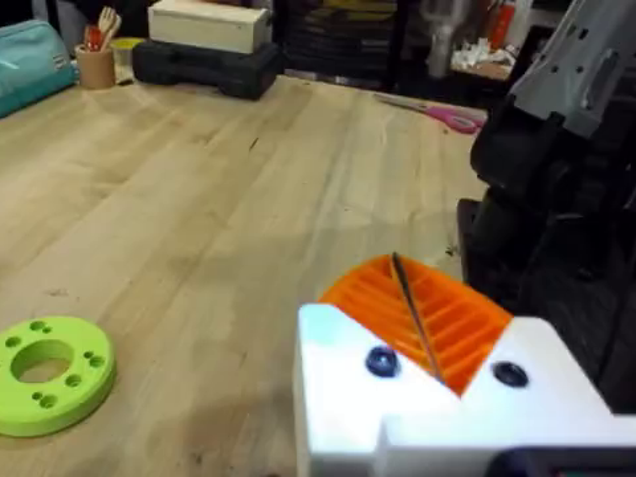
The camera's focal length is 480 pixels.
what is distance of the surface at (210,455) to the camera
around 29.0 cm

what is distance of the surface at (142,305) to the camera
around 38.5 cm

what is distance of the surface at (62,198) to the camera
around 49.6 cm

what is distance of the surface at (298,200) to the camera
around 56.0 cm

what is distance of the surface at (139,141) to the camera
around 63.6 cm

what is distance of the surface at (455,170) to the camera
around 68.9 cm

